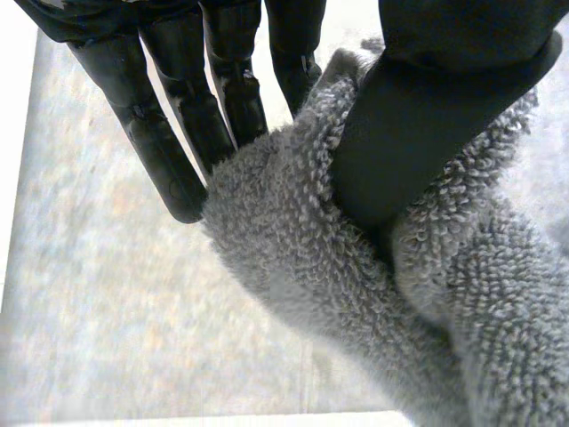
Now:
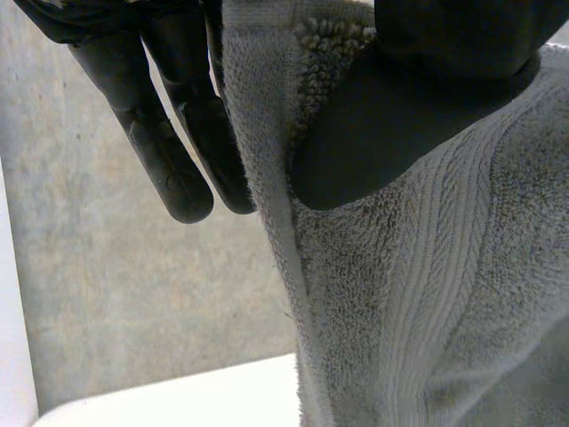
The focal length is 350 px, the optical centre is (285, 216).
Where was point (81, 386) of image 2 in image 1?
[34, 412]
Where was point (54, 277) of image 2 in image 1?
[37, 297]
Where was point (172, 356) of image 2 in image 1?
[132, 397]
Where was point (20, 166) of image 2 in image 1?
[33, 188]
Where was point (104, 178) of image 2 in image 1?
[106, 210]
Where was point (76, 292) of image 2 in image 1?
[55, 314]
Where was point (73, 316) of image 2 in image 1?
[45, 338]
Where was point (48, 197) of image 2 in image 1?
[51, 219]
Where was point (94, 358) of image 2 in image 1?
[55, 384]
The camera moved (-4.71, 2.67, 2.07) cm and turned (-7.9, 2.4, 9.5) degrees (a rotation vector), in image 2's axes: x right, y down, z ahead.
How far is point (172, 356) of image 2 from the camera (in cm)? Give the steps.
Same point in image 1: (132, 397)
Lens distortion: small
Without the rotation = (132, 397) rotated by (7.9, -2.4, -9.5) degrees = (151, 364)
Disparity in x = 151 - 172 = -21 px
Pixels from centre = 151 - 285 = -134 px
Depth = (focal length · move right - pixels from centre · move ahead) / disparity = (350 · (-4.71) - (-134) · 2.07) / (-21) = (-1648.5 - (-277.38)) / (-21) = -1371.12 / (-21) = 65.3 cm
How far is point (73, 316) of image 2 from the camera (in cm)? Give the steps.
Same point in image 1: (45, 338)
Lens distortion: small
Without the rotation = (45, 338) rotated by (7.9, -2.4, -9.5) degrees = (54, 327)
Disparity in x = 54 - 73 = -19 px
Pixels from centre = 54 - 285 = -231 px
Depth = (focal length · move right - pixels from centre · move ahead) / disparity = (350 · (-4.71) - (-231) · 2.07) / (-19) = (-1648.5 - (-478.17)) / (-19) = -1170.33 / (-19) = 61.6 cm
